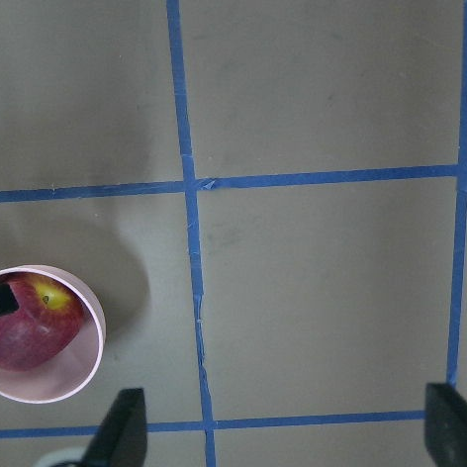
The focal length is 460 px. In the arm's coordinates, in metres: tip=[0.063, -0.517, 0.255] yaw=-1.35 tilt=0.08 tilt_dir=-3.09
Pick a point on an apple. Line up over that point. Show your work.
Apple: at (19, 340)
Where the gripper would land: (266, 246)
Offset right in the image ~ -0.200 m
Offset up in the image ~ -0.062 m
Image right, in the arm's axes = (cos(yaw), sin(yaw)) = (cos(-1.35), sin(-1.35)) = (0.219, -0.976)
Image up, in the arm's axes = (-sin(yaw), cos(yaw)) = (0.976, 0.219)
Move = offset right * image right + offset up * image up = -0.200 * (0.219, -0.976) + (-0.062) * (0.976, 0.219) = (-0.104, 0.182) m
New position = tip + move = (0.063, -0.517) + (-0.104, 0.182) = (-0.041, -0.335) m
Length of the move = sqrt((-0.104)**2 + 0.182**2) = 0.210 m
Lined up to begin with (within 0.02 m)? 0.210 >= 0.02, so no
